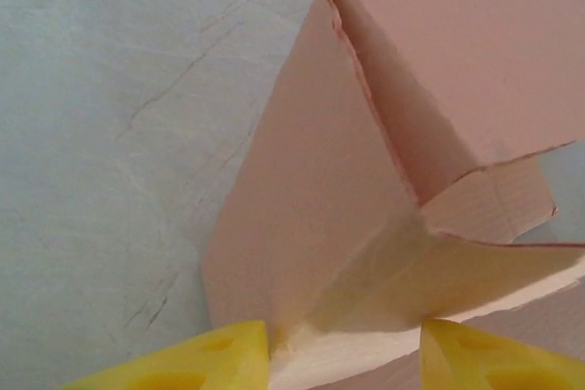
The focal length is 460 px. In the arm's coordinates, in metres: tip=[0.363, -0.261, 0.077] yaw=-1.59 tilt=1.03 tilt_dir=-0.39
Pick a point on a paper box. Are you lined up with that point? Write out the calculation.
Paper box: pixel (325, 182)
Spot straight below the gripper: (344, 344)
Error right in the picture ≈ -0.018 m
Error up in the picture ≈ 0.022 m
Picture right, in the arm's axes = (cos(yaw), sin(yaw)) = (cos(-1.59), sin(-1.59)) = (-0.019, -1.000)
Picture up, in the arm's axes = (-sin(yaw), cos(yaw)) = (1.000, -0.019)
Move = error right · picture right + error up · picture up = -0.018 · (-0.019, -1.000) + 0.022 · (1.000, -0.019) = (0.022, 0.018) m
Goal = tip + move = (0.363, -0.261) + (0.022, 0.018) = (0.385, -0.243) m
Length of the move = √(0.022² + 0.018²) = 0.028 m
Lined up (within 0.02 m)? 0.028 ≥ 0.02, so no
